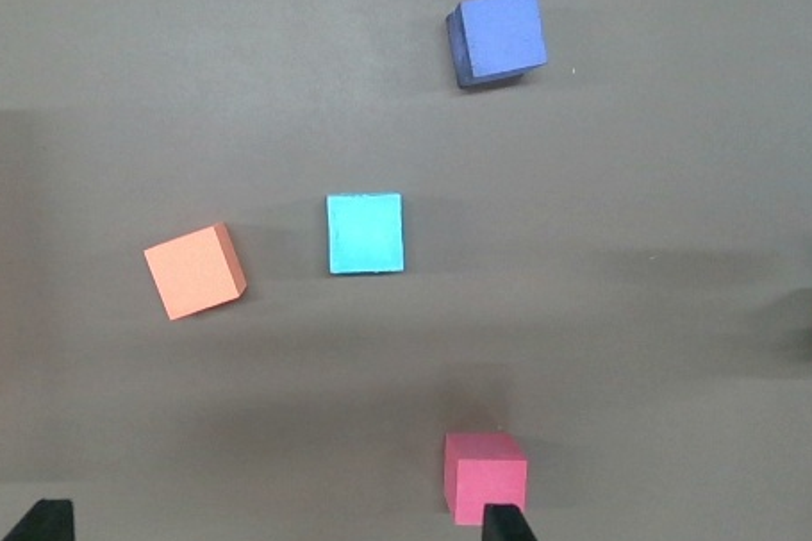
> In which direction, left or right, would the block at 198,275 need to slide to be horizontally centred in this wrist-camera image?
Right
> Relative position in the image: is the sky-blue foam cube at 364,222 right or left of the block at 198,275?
Right
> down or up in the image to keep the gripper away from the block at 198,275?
Down
